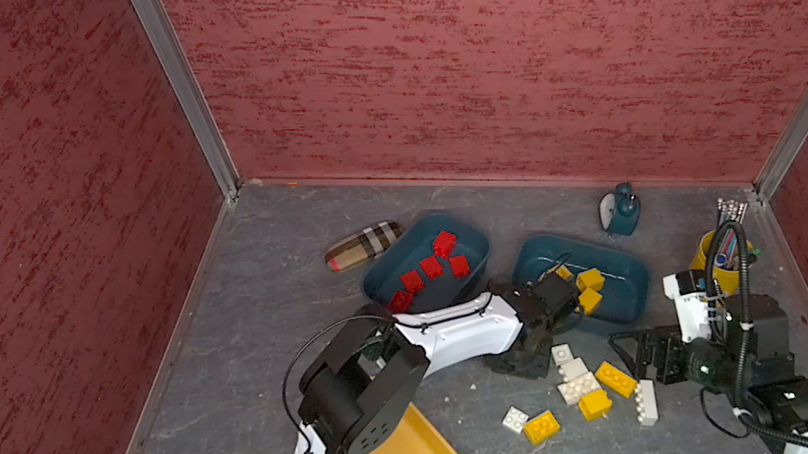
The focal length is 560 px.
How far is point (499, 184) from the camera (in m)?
1.27
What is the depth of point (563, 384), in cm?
93.3
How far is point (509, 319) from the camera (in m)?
0.67
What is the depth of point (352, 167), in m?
1.25
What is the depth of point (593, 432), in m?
0.89
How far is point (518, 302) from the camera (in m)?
0.71
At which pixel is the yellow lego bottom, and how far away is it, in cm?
(540, 428), 88.8 cm
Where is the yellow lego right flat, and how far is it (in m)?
(627, 385), 0.941 m
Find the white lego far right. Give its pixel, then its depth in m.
(645, 397), 0.905 m
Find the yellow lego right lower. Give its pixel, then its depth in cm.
(597, 404), 90.1 cm
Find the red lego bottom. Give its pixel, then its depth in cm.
(444, 244), 111.0 cm
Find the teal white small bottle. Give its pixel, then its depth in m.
(619, 208), 1.102 m
